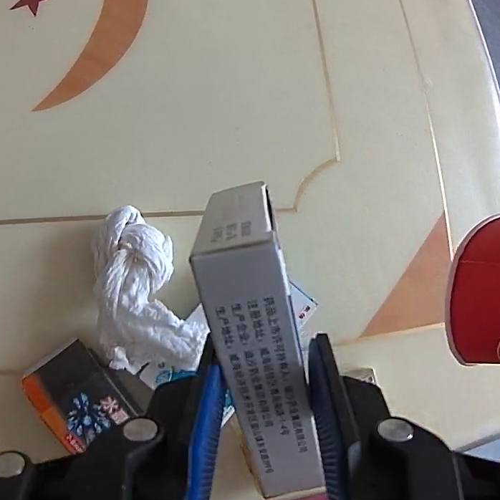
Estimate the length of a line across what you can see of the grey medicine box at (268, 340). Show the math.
Actual span: about 2.1 cm
Edges: (216, 354), (299, 333)
Apparent span = sqrt((299 - 216)^2 + (354 - 333)^2) = 86 px
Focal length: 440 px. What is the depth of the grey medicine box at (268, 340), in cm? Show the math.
Distance from the camera = focal length * actual span / apparent span = 440 * 2.1 / 86 = 10.7 cm
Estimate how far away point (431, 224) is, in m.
0.356
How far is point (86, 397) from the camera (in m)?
0.234
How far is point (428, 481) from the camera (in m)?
0.061
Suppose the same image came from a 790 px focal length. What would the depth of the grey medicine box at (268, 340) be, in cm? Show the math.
Distance from the camera = focal length * actual span / apparent span = 790 * 2.1 / 86 = 19.3 cm
